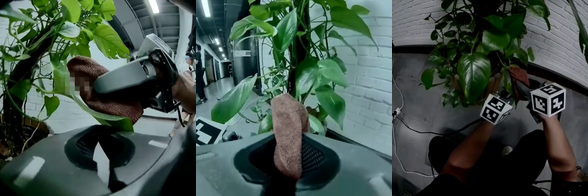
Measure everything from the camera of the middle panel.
Guess how far the spot at pixel x=239, y=58 is from the lens. 2265 millimeters
How far would I have to move to get from the rust-brown cloth seen at x=288, y=133 to the spot at pixel x=239, y=58 in a straight line? 3289 millimeters
Distance of the rust-brown cloth seen at x=288, y=133 from the lens? 85 millimeters
For this image, is the camera closer to the spot at pixel x=227, y=101 or not, when compared with the spot at pixel x=282, y=131? no
